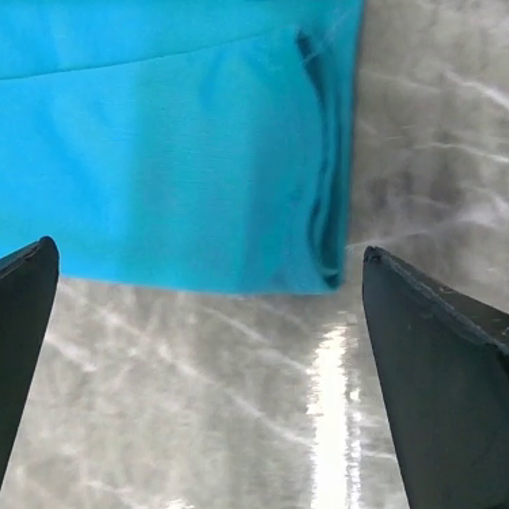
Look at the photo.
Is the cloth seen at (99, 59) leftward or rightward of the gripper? Left.
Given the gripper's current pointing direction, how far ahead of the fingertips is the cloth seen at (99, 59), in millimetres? 157 millimetres.
